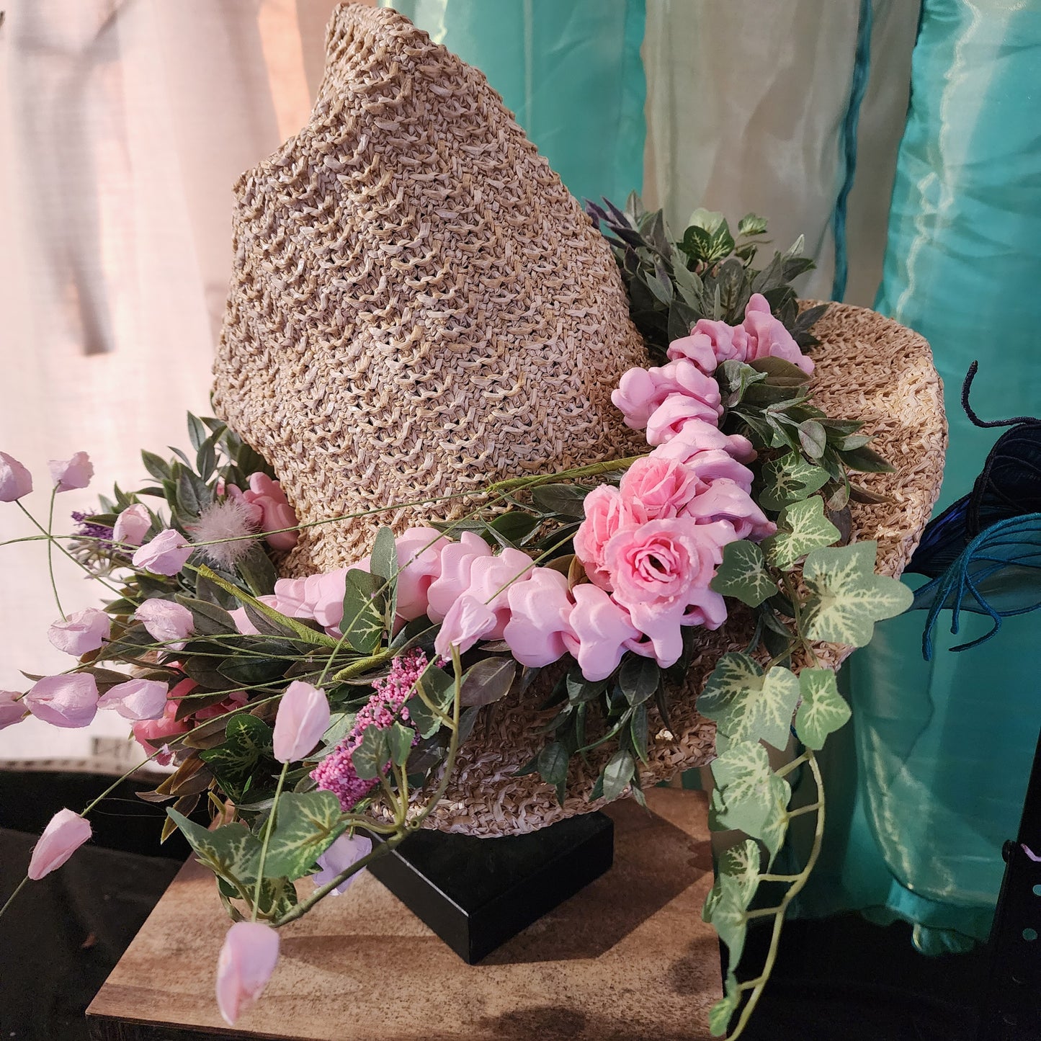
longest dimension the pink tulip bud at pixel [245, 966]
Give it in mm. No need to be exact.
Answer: 40 millimetres
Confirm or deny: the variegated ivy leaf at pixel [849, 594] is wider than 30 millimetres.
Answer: yes
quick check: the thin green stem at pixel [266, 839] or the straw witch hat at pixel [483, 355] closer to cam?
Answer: the thin green stem
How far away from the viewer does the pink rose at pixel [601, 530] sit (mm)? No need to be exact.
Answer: 595 millimetres
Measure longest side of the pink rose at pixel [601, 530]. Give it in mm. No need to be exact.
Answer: 46 millimetres
